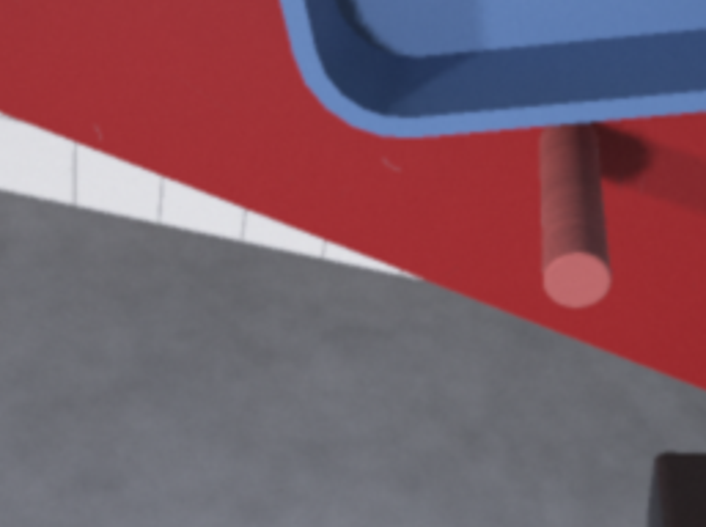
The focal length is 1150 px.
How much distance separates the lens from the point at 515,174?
0.41 meters

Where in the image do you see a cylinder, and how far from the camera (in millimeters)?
(572, 215), 348 millimeters

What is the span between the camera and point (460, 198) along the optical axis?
42.2 centimetres

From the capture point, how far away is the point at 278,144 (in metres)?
0.42

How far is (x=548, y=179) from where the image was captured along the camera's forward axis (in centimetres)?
37.2
